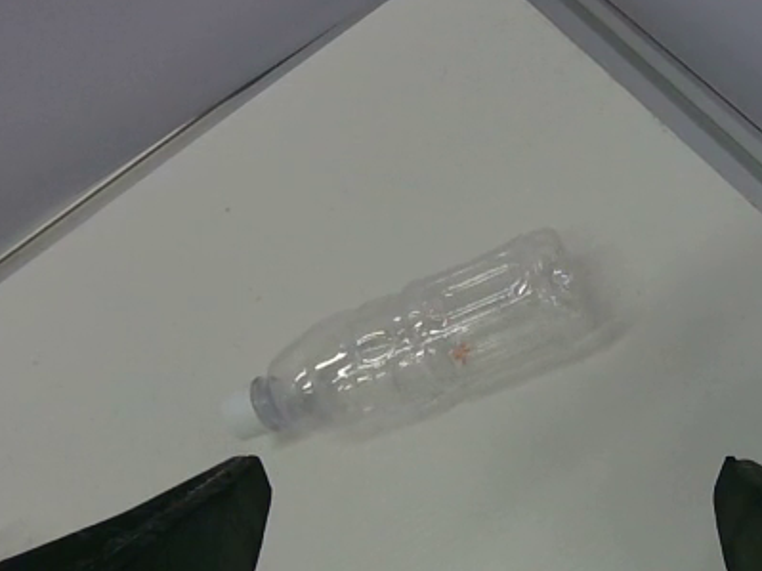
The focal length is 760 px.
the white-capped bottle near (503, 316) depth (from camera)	44.2 cm
